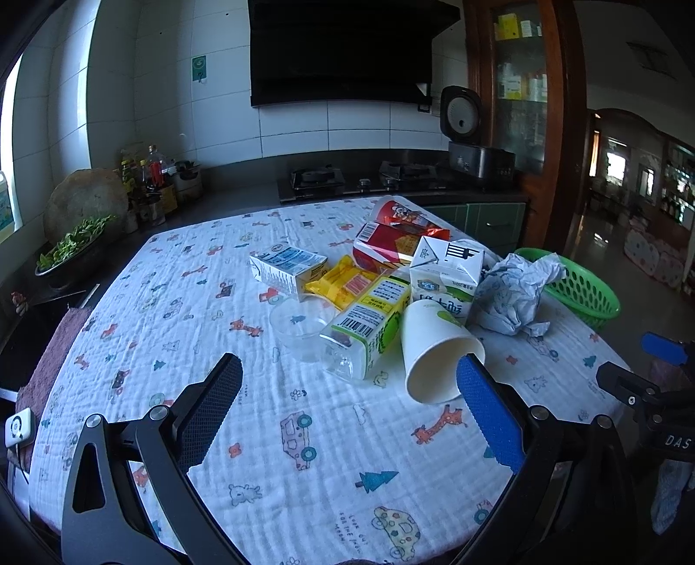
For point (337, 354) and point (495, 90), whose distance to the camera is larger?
point (495, 90)
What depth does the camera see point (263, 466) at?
16.9 centimeters
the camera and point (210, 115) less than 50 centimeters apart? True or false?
false
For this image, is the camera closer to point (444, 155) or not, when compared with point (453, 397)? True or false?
false
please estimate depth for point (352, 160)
127.7 centimeters
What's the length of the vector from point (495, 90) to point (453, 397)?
162.2 centimeters
